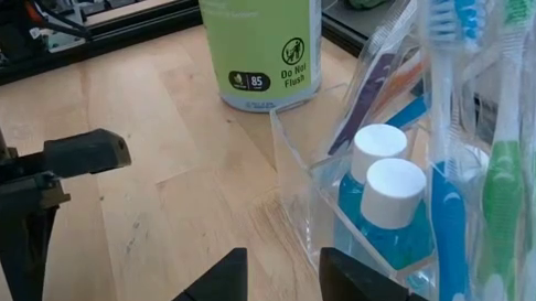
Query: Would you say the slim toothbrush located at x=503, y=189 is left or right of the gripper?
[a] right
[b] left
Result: a
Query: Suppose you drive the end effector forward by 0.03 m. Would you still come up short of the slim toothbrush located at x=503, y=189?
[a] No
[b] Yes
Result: a
